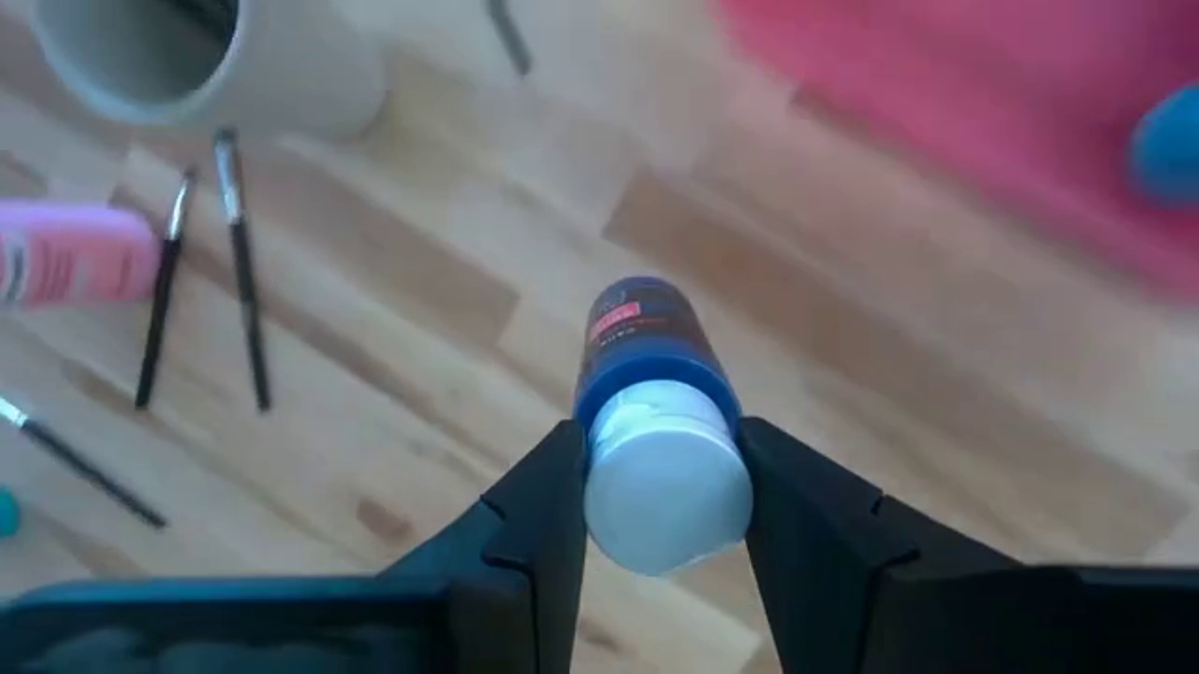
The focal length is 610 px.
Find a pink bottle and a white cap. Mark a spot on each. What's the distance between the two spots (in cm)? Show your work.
Pink bottle: at (77, 249), depth ≈ 28.6 cm
White cap: at (667, 502), depth ≈ 9.4 cm
Offset across the image ≈ 27.2 cm
Depth offset = 28.6 - 9.4 = 19.2 cm
Straight-line distance = √(offset across the image² + depth offset²) = √(27.2² + 19.2²) = 33.3 cm
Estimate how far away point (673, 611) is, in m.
0.314
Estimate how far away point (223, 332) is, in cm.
33.3
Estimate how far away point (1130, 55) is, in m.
0.248
